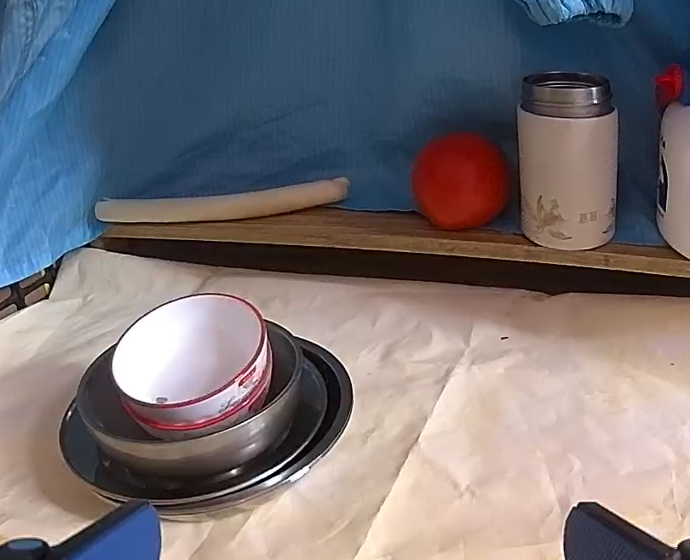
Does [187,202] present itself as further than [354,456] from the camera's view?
Yes

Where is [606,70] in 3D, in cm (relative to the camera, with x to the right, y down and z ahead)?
(16.2, -13.8, 36.4)

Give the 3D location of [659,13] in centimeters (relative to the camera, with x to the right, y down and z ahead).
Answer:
(19.7, -17.8, 34.5)

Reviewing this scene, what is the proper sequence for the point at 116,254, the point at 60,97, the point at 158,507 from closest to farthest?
the point at 158,507 < the point at 60,97 < the point at 116,254

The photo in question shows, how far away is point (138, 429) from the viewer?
0.950 feet

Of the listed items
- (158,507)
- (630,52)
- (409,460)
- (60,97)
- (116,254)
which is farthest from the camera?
(116,254)

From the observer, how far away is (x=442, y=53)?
0.403 m

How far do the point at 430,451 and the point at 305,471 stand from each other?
0.069 meters

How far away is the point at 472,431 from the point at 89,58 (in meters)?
0.410

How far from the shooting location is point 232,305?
338 millimetres

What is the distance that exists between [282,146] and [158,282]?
6.19 inches

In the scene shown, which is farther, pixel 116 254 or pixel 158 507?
pixel 116 254

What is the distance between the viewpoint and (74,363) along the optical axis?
17.31 inches

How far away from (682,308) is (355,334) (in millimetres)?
220

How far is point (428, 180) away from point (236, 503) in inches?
9.58

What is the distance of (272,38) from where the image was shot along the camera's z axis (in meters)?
0.466

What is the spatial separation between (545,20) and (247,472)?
277 millimetres

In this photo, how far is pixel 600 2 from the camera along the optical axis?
0.305 m

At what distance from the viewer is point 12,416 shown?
0.379 metres

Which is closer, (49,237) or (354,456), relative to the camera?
(354,456)

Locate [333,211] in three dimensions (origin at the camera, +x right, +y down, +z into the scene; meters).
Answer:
(-0.009, -0.052, 0.481)

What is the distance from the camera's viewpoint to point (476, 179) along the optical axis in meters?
0.400

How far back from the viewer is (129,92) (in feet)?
1.644
